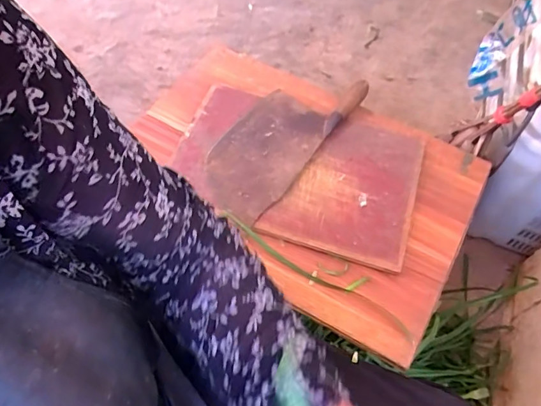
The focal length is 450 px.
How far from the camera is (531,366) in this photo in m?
0.75

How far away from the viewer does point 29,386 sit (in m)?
0.22

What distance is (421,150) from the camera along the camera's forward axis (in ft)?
2.61

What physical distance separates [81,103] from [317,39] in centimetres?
140.4

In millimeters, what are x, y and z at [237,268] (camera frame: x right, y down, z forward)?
(-23, 47, 321)

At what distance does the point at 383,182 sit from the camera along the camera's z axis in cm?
72.9

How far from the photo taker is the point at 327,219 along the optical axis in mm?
675

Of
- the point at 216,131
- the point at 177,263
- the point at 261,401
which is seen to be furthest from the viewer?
the point at 216,131

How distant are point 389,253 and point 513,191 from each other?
407 mm

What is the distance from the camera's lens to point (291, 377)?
267 mm

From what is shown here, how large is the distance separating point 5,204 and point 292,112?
0.62 metres

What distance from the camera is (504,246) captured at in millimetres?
1041

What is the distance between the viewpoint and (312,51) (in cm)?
147.2

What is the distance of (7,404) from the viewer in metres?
0.21

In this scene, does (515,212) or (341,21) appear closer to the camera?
(515,212)

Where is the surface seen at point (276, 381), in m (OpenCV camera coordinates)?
(0.004, 0.104, 0.263)

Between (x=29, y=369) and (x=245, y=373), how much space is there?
0.393 ft

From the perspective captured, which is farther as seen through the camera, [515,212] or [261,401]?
[515,212]

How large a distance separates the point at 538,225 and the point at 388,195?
43.2 cm

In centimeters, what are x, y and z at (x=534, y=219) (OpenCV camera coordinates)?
(54.3, 3.3, 92.1)

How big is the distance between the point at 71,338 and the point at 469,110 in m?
1.36

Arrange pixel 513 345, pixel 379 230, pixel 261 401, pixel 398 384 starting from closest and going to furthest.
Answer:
1. pixel 261 401
2. pixel 398 384
3. pixel 379 230
4. pixel 513 345
